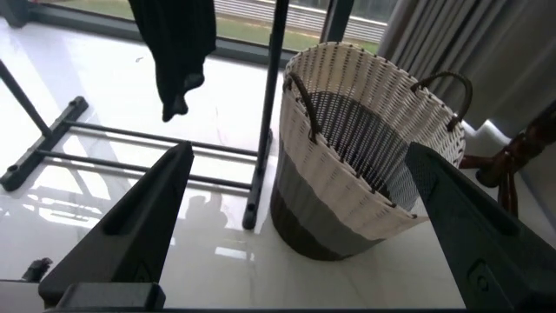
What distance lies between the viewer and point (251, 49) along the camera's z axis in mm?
1397

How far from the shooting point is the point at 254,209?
0.85m

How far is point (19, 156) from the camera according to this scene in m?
0.90

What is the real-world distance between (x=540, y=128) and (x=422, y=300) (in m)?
0.59

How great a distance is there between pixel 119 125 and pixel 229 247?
624 mm

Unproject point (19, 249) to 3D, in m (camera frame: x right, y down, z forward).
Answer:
(-0.670, 0.244, 0.722)

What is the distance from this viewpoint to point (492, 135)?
1.29 m

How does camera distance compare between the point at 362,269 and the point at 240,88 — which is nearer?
the point at 362,269

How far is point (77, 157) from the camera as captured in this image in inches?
34.98

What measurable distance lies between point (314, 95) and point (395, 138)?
0.25 metres

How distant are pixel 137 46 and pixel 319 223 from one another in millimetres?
1285

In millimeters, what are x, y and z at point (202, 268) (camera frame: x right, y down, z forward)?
(-199, 302, 758)

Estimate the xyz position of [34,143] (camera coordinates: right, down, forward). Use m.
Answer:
(-0.770, -0.040, 0.882)

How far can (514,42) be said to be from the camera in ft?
3.27

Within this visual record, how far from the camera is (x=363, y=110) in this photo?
2.640 ft

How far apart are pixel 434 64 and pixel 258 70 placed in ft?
2.56

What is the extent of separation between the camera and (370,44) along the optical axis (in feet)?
4.28

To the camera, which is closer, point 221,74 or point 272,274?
point 272,274

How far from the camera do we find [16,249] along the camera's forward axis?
0.72 meters

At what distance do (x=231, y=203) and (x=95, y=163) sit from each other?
45.5 cm

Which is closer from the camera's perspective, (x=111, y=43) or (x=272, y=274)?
(x=272, y=274)
